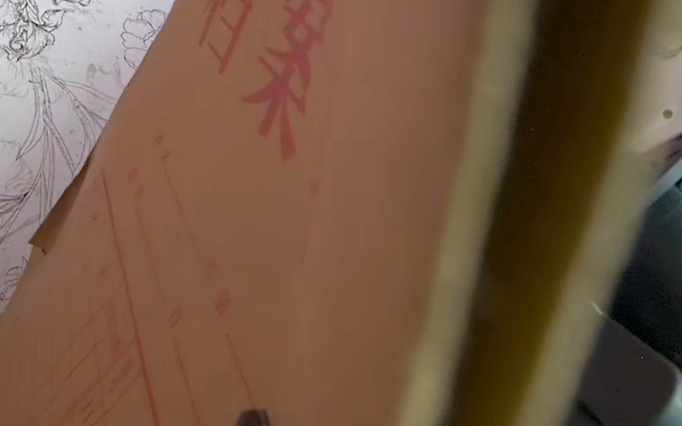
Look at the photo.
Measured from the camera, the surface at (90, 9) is twenty-one inches away.
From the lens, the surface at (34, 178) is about seventeen inches away.
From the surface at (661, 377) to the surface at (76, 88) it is nineteen inches.
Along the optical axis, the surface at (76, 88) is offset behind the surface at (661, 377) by fourteen inches.
